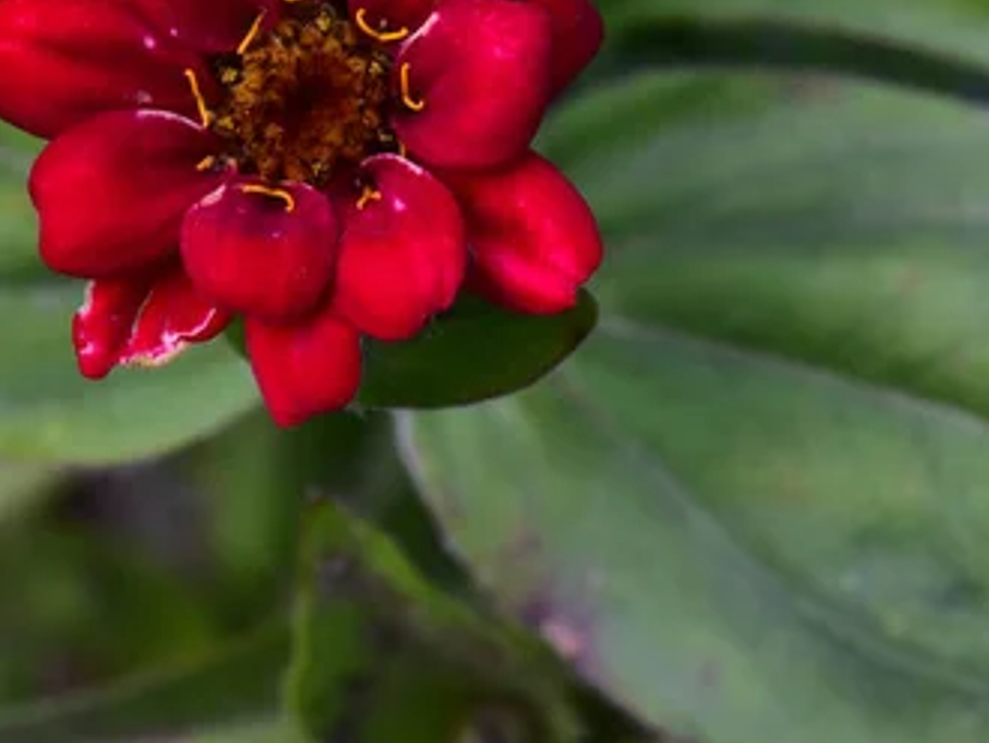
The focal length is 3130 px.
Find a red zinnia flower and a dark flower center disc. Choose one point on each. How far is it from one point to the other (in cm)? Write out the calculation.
Red zinnia flower: pixel (292, 88), depth ≈ 23.4 cm
Dark flower center disc: pixel (307, 100), depth ≈ 23.5 cm
Offset in the image plane ≈ 0.1 cm
Depth offset = 23.5 - 23.4 = 0.1 cm
Straight-line distance = sqrt(offset in the image plane^2 + depth offset^2) = sqrt(0.1^2 + 0.1^2) = 0.1 cm
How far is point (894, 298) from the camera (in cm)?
27.9
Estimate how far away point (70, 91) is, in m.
0.226
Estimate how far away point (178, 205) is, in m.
0.225
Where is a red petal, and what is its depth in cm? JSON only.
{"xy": [73, 61], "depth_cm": 22.6}
